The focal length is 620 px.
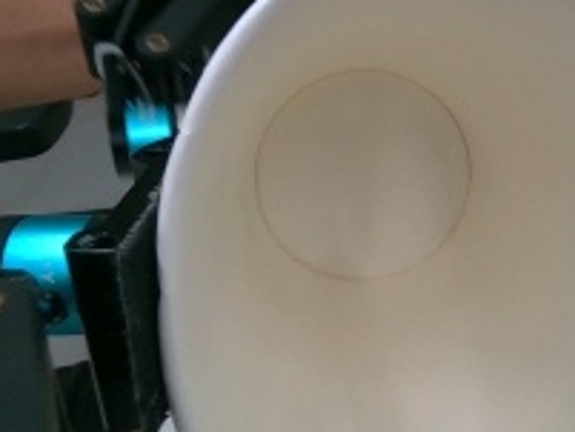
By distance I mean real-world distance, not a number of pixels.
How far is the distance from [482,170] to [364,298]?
42 mm

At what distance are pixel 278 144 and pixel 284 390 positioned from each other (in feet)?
0.225

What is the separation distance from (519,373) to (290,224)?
7.2cm

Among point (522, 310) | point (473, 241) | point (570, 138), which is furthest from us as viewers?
point (473, 241)

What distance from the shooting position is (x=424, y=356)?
0.129 m

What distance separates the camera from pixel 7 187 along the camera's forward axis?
68.15 inches

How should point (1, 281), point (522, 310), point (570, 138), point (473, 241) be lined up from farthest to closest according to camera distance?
point (473, 241)
point (522, 310)
point (570, 138)
point (1, 281)

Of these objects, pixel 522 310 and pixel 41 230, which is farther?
pixel 522 310

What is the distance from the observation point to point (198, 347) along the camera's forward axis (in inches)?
3.44

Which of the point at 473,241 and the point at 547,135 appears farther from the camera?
the point at 473,241

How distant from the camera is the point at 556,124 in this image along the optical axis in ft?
0.335

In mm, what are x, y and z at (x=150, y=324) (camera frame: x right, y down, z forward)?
(-18, 14, 85)

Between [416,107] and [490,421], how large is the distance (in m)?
0.074

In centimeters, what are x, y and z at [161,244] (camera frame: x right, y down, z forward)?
(-1.6, 0.4, 8.2)

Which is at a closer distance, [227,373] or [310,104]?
[227,373]

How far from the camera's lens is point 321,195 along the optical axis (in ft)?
0.523

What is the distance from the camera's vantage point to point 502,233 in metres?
0.136

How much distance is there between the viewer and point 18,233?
92mm

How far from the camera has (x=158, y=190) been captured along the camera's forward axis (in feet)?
0.297

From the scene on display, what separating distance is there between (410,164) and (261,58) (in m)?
0.074

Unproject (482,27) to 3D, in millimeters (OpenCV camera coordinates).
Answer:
(30, -29, 93)

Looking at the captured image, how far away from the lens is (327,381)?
118mm

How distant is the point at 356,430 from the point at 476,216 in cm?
6.5
